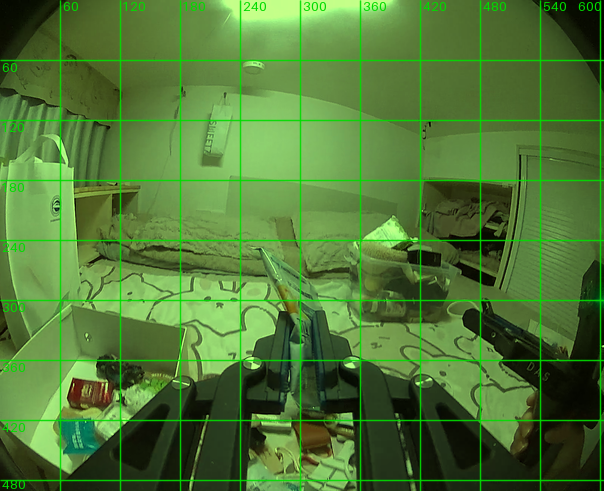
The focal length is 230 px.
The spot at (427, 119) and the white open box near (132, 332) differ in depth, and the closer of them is the white open box near (132, 332).
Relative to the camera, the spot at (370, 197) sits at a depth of 58.8in.
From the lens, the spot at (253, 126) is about 46.1in away.
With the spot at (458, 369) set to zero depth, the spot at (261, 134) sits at 30.1in.
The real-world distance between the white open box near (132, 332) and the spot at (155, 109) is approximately 52.6in.
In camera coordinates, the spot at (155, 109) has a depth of 38.2in.
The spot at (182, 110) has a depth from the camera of 40.3in.
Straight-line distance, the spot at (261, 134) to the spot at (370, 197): 32.4in.
